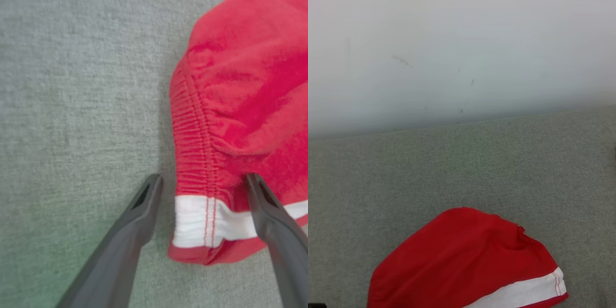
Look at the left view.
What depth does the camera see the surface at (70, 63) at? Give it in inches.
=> 3.9
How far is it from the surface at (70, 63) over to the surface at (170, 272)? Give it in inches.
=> 4.2
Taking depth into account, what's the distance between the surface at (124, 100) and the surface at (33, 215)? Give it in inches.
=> 2.2
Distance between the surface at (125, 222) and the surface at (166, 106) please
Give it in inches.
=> 2.3
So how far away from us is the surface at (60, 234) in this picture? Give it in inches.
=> 3.5
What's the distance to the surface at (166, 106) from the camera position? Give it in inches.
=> 4.1
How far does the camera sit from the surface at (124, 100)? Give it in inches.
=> 4.0
